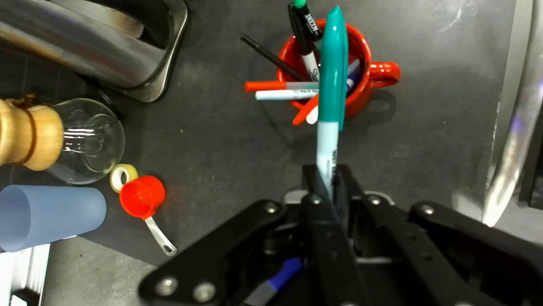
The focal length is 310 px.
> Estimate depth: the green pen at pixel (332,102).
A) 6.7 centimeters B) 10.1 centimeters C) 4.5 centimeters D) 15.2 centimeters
D
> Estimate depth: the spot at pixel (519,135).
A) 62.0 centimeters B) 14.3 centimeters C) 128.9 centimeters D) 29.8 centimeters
D
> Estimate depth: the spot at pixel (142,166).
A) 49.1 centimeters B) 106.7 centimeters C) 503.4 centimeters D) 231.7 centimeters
A
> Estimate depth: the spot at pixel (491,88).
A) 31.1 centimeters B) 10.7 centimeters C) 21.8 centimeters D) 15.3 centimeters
A
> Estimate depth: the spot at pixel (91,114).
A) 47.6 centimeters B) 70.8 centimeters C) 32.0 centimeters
A
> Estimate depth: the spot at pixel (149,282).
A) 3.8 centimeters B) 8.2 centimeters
B
